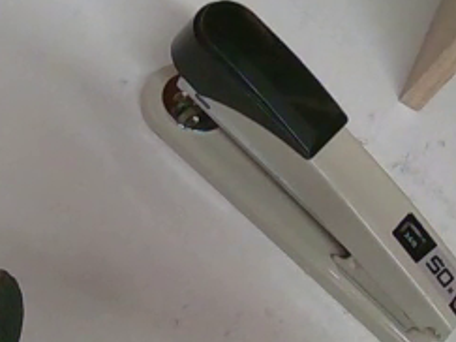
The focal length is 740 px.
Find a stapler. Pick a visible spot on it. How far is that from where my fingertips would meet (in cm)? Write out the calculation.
Where the fingertips would meet: at (248, 287), depth ≈ 14.9 cm
Stapler: at (239, 106), depth ≈ 25.7 cm
Forward = object depth − fingertip depth = 25.7 − 14.9 = 10.8 cm
Right of the fingertips ≈ -0.5 cm
Down from the fingertips ≈ -5.0 cm
Distance = √(forward² + right² + down²) = √(10.8² + (-0.5)² + (-5.0)²) = 11.9 cm
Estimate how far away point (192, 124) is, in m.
0.287
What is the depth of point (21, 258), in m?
0.255
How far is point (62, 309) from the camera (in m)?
0.252
